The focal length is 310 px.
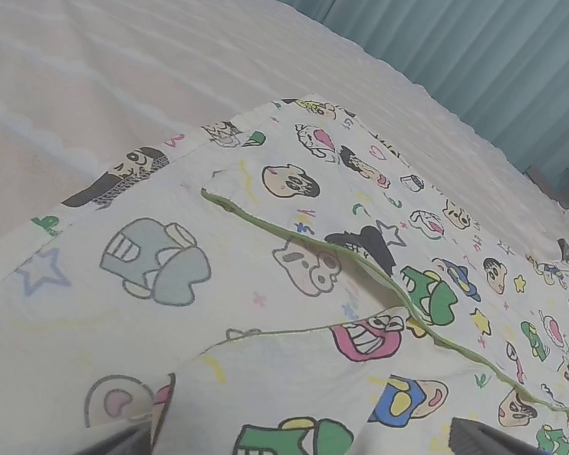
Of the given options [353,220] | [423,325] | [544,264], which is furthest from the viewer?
[544,264]

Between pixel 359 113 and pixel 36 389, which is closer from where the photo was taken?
pixel 36 389

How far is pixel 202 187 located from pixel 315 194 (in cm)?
8.1

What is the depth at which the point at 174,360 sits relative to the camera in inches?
4.23

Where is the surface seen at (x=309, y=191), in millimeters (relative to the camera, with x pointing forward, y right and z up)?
(220, 18, 26)

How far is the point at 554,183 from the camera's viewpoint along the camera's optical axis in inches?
56.72

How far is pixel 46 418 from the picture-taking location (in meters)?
0.073

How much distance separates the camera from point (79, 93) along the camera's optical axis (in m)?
0.199

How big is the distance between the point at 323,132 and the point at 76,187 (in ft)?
0.726

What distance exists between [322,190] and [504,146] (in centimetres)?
159.5

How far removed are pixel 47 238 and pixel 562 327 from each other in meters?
0.488

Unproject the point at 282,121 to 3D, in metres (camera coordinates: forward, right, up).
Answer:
(0.286, -0.002, 0.099)

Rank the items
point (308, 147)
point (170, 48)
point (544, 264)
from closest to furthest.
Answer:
1. point (308, 147)
2. point (170, 48)
3. point (544, 264)

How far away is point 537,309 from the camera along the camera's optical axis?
29.5 centimetres

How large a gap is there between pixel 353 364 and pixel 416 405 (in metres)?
0.045

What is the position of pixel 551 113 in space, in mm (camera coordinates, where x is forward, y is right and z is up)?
(1168, 1275, 606)

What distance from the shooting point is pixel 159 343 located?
0.359ft

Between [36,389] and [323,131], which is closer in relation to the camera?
[36,389]

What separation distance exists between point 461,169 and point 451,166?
1.61 inches

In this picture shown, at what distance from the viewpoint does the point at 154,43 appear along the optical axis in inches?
12.32

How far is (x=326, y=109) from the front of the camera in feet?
1.158

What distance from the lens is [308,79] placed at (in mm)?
437

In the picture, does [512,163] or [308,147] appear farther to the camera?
[512,163]
